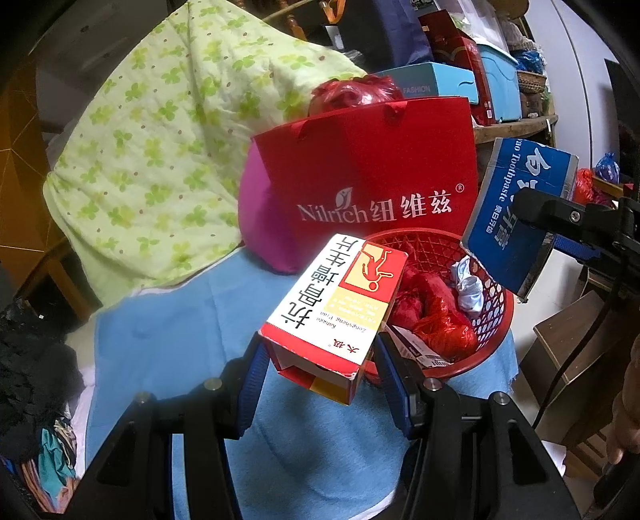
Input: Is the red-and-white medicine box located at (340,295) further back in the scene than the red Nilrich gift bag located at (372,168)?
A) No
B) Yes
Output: A
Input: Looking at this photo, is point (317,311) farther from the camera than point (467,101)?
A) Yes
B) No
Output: B
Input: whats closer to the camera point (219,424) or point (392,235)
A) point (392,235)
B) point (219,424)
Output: B
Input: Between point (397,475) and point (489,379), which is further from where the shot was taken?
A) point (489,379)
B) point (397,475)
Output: A
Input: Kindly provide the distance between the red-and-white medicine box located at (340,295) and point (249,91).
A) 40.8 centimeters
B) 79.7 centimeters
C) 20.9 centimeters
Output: B
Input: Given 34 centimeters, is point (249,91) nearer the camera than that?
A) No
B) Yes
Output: A
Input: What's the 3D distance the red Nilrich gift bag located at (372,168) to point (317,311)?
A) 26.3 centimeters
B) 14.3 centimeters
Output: A
